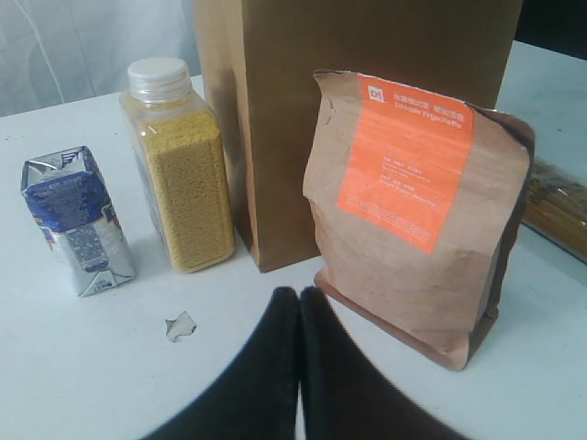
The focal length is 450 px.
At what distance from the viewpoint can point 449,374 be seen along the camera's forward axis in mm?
291

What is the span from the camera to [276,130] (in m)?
0.29

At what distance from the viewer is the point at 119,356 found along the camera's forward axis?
0.31 meters

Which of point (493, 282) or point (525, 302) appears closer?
point (493, 282)

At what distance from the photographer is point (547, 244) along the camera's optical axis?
1.282ft

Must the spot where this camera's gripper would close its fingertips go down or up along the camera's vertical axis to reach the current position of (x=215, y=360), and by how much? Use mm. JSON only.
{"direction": "down", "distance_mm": 75}

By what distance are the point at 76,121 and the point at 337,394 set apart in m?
0.64

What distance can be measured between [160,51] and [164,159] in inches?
21.69

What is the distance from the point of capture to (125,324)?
32.8 cm

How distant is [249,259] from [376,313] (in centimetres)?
11.9

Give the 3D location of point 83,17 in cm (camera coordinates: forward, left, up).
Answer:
(71.6, 32.7, 28.6)

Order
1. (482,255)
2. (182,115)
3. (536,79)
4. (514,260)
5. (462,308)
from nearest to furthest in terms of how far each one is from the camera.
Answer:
(482,255) < (462,308) < (182,115) < (514,260) < (536,79)

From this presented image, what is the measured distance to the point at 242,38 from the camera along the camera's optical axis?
0.25m

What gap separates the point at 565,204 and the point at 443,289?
204mm

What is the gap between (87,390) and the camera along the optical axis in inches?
11.28

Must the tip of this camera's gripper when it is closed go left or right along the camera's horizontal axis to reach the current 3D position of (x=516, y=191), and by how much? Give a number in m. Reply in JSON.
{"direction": "right", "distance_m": 0.102}

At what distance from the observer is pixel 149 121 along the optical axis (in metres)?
0.30

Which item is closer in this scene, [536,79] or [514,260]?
[514,260]

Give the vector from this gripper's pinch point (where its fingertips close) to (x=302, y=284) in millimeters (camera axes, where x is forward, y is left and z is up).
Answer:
(236, -6, -35)

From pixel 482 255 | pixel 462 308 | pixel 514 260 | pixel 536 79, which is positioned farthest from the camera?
pixel 536 79

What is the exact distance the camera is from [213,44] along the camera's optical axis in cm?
32.5

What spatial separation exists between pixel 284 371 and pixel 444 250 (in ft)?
0.60

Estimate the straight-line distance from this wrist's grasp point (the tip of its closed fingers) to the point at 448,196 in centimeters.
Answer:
14.4

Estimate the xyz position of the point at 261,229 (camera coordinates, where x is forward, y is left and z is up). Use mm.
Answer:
(338, 23, -22)

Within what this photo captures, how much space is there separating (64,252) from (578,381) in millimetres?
351

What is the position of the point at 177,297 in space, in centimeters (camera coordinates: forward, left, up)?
(34.8, 8.8, -7.5)

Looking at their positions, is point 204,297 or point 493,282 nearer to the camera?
point 493,282
